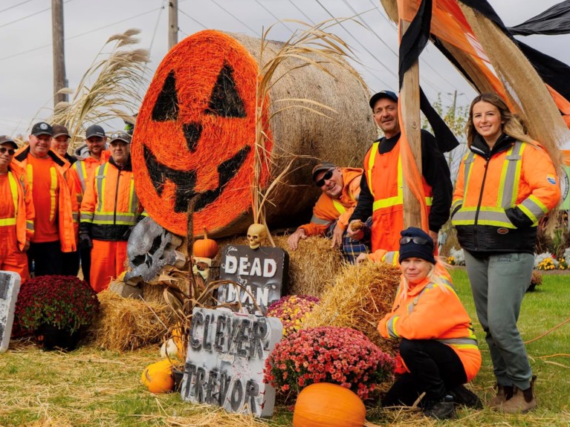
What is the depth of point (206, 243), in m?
6.94
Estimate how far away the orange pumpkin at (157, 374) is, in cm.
491.4
